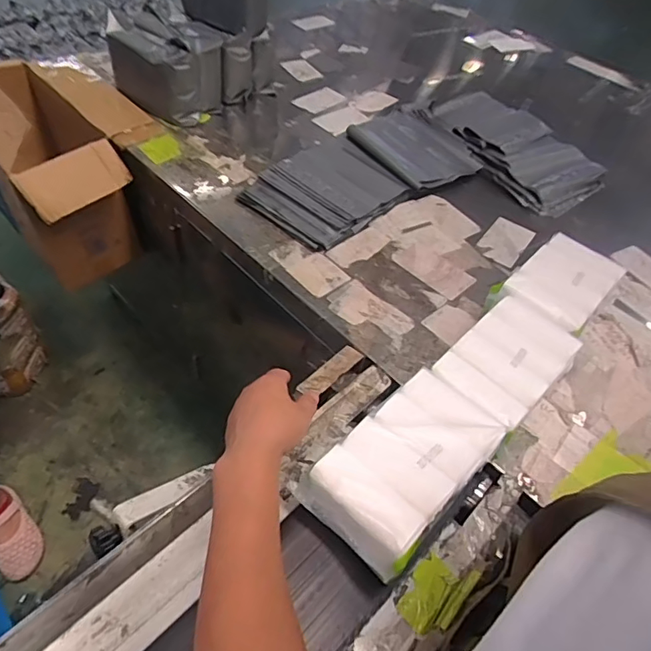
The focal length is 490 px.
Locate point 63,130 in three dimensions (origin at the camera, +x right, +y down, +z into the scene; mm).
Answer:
(-594, -441, 1118)

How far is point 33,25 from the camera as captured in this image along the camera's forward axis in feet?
7.065

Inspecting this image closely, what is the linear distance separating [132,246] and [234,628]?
1058mm

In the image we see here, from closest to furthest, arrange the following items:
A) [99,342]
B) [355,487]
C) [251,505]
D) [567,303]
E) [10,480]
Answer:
1. [251,505]
2. [355,487]
3. [567,303]
4. [10,480]
5. [99,342]

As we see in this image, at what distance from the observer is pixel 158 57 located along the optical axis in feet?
3.173

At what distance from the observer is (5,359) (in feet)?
4.580

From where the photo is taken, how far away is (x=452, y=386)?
60.2 cm

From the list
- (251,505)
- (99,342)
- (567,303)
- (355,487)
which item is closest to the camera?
(251,505)

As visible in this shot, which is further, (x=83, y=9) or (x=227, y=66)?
(x=83, y=9)

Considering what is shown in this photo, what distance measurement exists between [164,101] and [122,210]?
247mm

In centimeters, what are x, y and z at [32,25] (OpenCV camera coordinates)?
(-127.9, -131.2, 215.7)

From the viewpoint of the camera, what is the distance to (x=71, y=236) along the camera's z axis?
3.454 feet

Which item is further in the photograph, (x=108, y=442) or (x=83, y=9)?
(x=83, y=9)

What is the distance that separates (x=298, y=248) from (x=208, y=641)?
2.038ft

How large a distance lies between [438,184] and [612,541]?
784 millimetres

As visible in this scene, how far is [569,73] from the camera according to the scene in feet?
4.096

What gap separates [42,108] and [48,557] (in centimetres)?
109.5

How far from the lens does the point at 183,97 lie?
3.284 feet

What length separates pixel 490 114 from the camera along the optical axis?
1.046 metres

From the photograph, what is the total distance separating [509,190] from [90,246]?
897 millimetres

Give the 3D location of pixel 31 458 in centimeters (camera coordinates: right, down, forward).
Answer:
(-82.5, 37.4, 138.5)

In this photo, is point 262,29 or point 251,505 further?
point 262,29

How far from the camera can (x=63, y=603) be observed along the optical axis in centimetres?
47.2
